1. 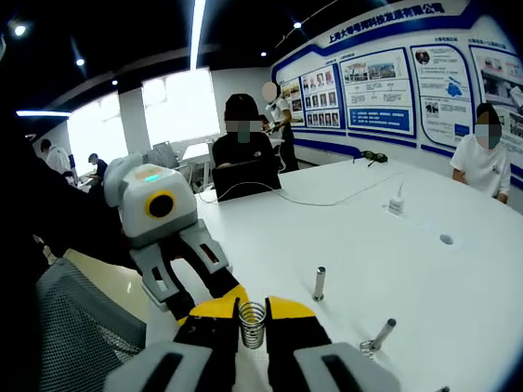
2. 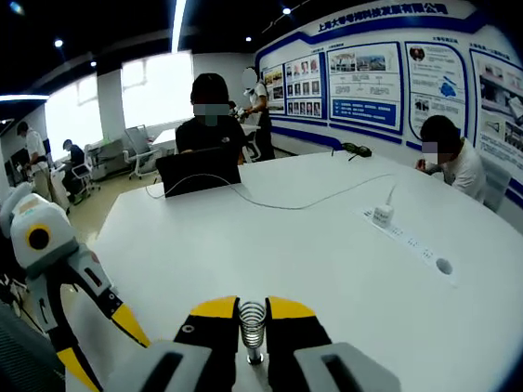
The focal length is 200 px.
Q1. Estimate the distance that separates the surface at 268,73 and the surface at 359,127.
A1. About 2.65m

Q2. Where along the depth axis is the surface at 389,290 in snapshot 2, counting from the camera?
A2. About 0.21m

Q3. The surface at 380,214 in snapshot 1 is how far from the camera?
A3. About 0.43m

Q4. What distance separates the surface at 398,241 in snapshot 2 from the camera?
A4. About 0.29m

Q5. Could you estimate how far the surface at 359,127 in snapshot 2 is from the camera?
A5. About 2.16m

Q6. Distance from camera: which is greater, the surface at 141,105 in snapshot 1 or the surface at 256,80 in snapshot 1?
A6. The surface at 256,80 in snapshot 1

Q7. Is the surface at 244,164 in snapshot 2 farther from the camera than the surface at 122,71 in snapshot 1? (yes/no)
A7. No

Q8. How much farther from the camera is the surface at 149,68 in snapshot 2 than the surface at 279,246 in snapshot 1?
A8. 2.80m

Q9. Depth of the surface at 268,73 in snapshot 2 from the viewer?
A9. About 3.74m

